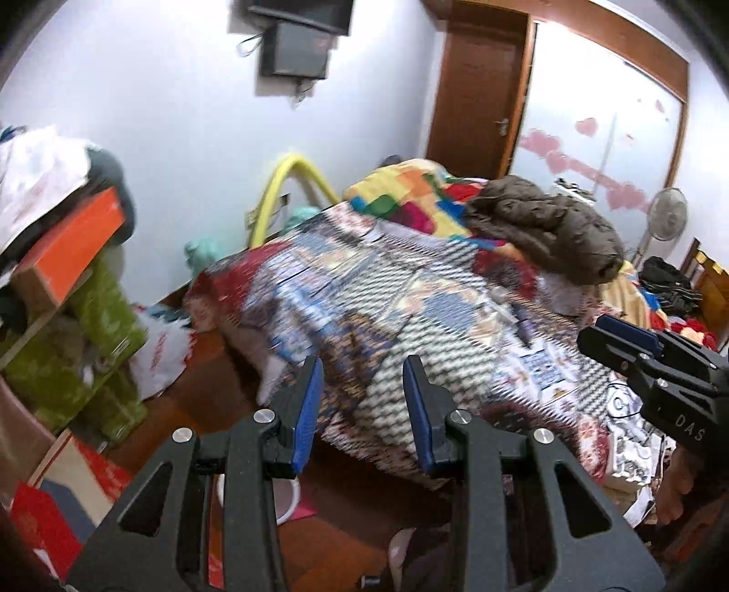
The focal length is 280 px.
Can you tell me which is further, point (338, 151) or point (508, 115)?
point (508, 115)

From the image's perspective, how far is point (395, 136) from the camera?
224.2 cm

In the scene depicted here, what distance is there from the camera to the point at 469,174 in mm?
2688

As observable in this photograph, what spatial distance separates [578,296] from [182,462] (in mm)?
874

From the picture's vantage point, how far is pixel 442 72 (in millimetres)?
2185

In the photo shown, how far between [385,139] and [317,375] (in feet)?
7.901

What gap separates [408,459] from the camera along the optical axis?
432 mm

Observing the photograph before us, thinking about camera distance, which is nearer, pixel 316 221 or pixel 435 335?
pixel 435 335

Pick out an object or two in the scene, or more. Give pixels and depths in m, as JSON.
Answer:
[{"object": "bed", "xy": [410, 318], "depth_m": 0.543}]

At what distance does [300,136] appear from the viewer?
4.345ft

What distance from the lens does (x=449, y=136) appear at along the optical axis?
8.445 ft

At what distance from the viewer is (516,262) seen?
0.713m

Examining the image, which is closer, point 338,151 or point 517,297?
point 517,297

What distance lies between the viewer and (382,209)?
3.037 feet

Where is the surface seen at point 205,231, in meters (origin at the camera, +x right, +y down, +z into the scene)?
(-0.714, -0.279, 1.087)

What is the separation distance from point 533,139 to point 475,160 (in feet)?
3.025

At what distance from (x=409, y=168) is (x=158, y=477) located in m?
1.141

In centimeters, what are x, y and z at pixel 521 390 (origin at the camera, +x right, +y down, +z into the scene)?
(27.8, 17.3, 42.0)
